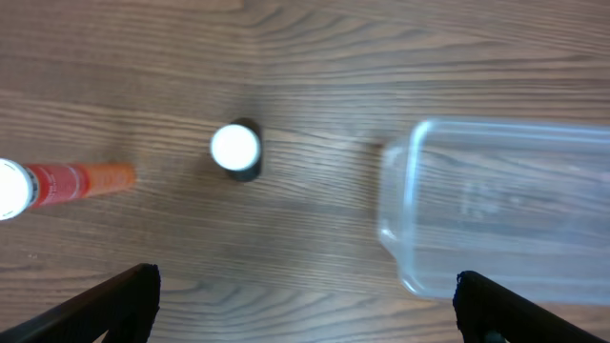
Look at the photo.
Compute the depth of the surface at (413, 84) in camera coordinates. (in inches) roughly 12.6 in
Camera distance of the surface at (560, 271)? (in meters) roughly 0.340 m
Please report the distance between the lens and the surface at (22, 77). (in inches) roughly 11.5 in
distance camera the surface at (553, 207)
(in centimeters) roughly 33.6 cm
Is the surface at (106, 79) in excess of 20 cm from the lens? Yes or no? yes
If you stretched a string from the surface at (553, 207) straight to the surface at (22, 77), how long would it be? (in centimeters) roughly 55.8 cm
